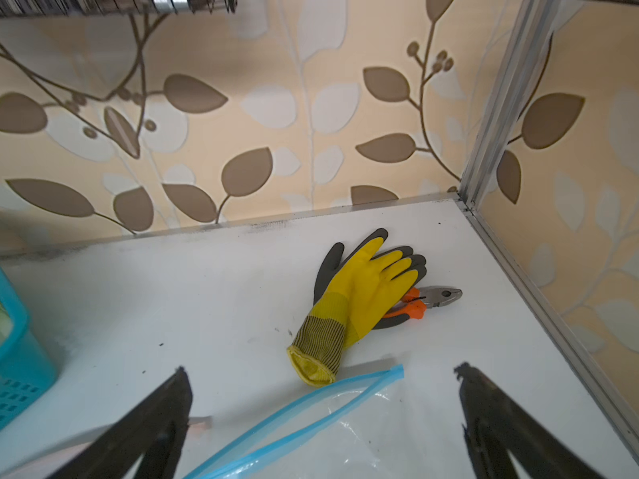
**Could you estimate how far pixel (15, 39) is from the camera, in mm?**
~323mm.

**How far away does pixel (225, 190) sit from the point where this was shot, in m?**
~0.496m.

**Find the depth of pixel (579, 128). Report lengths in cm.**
~30.7cm.

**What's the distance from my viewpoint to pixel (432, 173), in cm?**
~53.4cm.

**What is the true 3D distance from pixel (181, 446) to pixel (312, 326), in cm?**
~24.4cm.

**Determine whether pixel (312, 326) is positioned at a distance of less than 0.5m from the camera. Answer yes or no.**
Yes.

